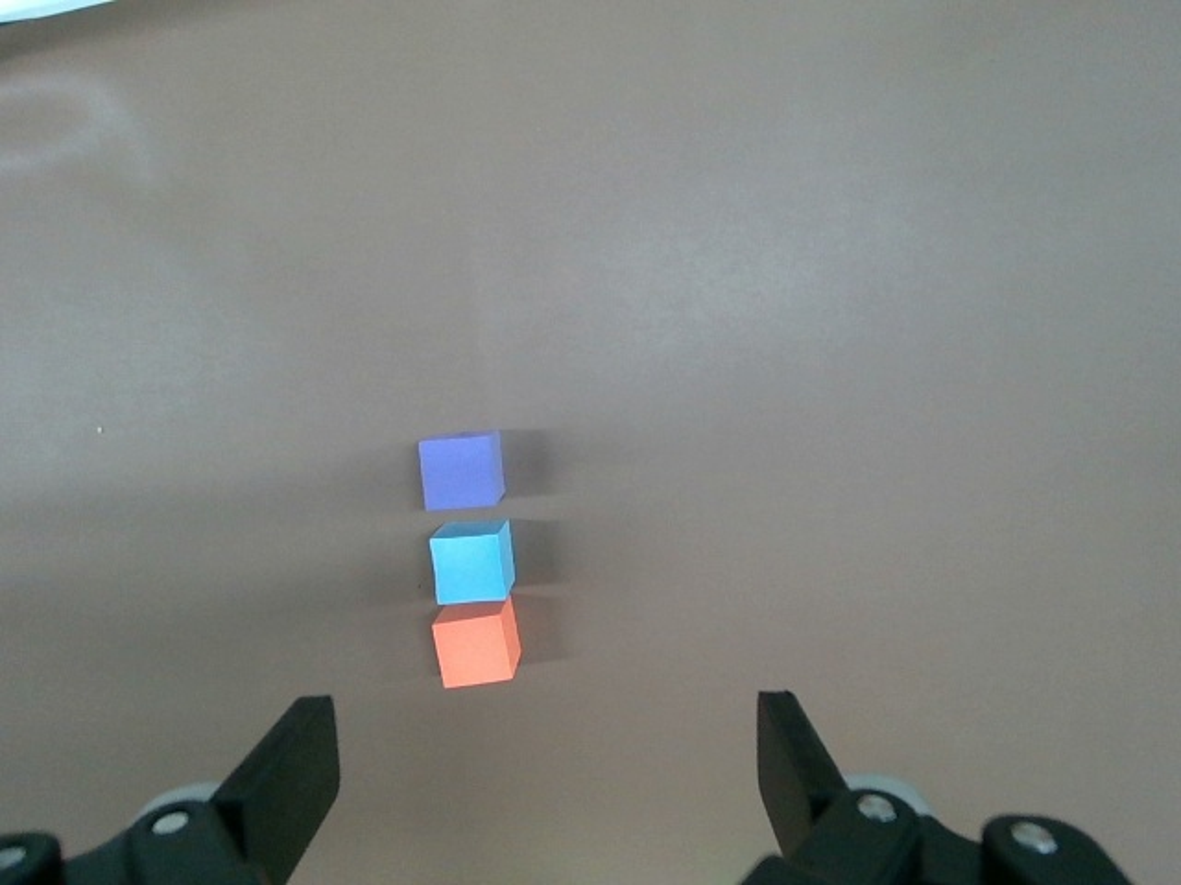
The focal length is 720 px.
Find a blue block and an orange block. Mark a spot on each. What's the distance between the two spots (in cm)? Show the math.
Blue block: pixel (462, 465), depth ~ 61.0 cm
Orange block: pixel (477, 644), depth ~ 62.9 cm
Gap across the image ~ 15.9 cm
Depth gap = 62.9 - 61.0 = 1.9 cm
Distance = sqrt(gap across the image**2 + depth gap**2) = sqrt(15.9**2 + 1.9**2) = 16.0 cm
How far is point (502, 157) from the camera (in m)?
0.63
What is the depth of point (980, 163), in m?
0.61
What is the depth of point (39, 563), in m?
0.70
